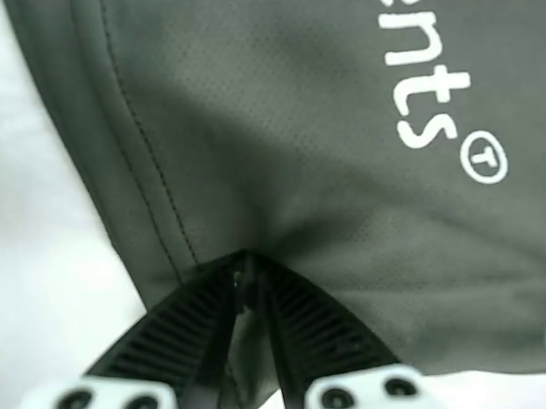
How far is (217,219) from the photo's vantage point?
115mm

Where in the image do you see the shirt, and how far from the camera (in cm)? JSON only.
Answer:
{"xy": [301, 126], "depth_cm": 10.1}

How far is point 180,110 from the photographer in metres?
0.099

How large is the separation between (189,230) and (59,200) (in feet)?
0.120

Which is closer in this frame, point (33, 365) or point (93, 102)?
point (93, 102)

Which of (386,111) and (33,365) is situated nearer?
(386,111)

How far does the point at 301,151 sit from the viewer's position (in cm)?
10.3

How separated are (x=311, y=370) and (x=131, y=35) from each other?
0.084m

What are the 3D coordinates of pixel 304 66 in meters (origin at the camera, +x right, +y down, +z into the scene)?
(0.008, -0.034, 0.098)

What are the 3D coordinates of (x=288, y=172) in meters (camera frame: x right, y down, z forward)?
(0.004, -0.009, 0.106)

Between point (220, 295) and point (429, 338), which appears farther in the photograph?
point (429, 338)

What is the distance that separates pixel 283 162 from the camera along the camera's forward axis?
10.5cm

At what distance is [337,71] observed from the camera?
0.099 m

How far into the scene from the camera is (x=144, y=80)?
3.74 inches

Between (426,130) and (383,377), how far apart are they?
0.064 metres

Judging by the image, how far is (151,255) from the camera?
4.61 inches

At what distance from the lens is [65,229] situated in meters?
0.114

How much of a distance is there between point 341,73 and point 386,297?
0.072 m
